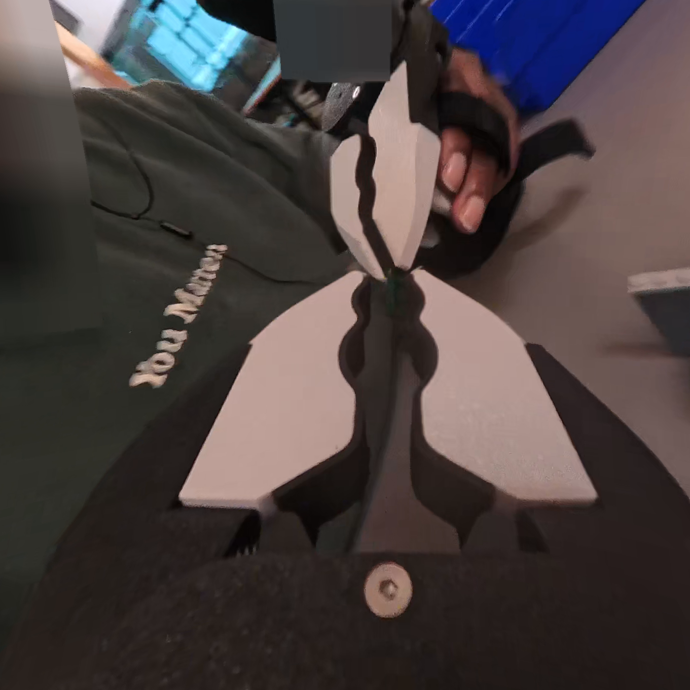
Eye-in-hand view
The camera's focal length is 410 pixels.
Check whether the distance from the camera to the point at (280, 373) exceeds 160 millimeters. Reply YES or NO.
NO

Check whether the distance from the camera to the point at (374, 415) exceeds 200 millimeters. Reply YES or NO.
YES

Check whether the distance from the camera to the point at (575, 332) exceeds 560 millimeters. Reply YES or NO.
NO

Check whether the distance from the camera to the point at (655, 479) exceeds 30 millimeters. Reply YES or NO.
YES

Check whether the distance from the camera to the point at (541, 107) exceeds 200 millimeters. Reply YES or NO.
YES

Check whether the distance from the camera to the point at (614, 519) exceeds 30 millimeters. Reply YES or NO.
YES

